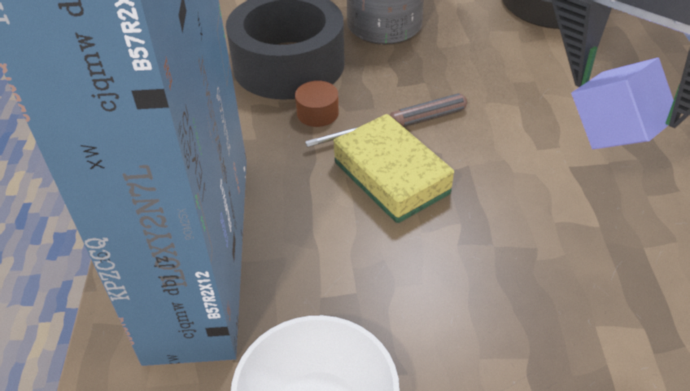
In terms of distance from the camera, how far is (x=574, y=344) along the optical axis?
1.440 feet

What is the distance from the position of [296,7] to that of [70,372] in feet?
1.28

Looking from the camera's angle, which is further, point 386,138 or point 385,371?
point 386,138

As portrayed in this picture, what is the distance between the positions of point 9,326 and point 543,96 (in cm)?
139.1

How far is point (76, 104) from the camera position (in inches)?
11.09

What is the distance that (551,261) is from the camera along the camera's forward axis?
48.6 centimetres

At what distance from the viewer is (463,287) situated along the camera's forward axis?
47.2 cm

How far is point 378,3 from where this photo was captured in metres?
0.64

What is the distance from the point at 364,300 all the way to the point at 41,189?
1.63 m

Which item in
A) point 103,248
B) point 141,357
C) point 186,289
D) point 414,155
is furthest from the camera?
point 414,155

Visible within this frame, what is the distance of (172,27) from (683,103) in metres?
0.26

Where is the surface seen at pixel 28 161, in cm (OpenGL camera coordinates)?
(-90.2, 9.6, -193.3)

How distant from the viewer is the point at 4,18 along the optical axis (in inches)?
9.88

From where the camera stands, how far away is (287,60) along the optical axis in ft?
1.93

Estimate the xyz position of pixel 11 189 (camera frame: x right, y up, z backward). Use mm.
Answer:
(-914, 17, -1857)

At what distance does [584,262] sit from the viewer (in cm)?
48.5

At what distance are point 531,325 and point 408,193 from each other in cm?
12.7

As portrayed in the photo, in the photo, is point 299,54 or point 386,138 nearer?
point 386,138

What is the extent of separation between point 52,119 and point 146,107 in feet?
0.13

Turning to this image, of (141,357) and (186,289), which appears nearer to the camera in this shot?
(186,289)

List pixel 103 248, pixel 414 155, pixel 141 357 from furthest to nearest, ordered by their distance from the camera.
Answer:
1. pixel 414 155
2. pixel 141 357
3. pixel 103 248

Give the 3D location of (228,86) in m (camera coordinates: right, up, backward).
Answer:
(-0.082, 0.077, -0.477)

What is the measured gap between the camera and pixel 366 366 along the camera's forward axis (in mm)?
415
